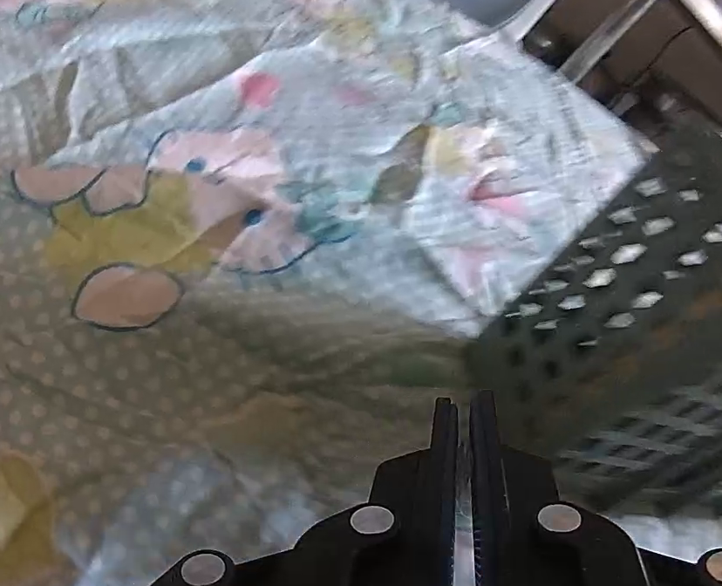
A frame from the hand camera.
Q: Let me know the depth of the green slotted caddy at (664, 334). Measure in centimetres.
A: 12.3
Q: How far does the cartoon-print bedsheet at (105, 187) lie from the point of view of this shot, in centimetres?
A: 15.8
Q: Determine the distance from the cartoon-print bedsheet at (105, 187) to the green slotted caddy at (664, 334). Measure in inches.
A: 6.7
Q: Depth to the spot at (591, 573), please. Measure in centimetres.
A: 6.4
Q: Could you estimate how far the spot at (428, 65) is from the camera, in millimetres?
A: 350
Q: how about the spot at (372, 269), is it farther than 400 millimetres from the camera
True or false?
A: False
